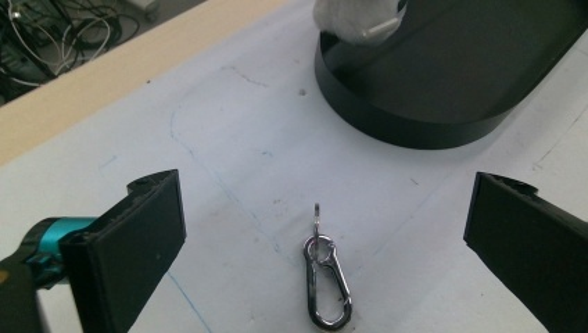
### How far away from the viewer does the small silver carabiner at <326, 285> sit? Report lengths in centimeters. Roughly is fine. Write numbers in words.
sixteen centimetres

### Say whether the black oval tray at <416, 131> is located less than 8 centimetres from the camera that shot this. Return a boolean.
false

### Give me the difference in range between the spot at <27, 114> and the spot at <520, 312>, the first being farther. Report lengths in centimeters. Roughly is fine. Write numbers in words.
ten centimetres

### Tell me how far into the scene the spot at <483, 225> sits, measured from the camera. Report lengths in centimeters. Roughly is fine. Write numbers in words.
nine centimetres

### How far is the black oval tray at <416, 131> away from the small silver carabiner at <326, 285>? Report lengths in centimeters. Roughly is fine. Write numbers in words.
eleven centimetres

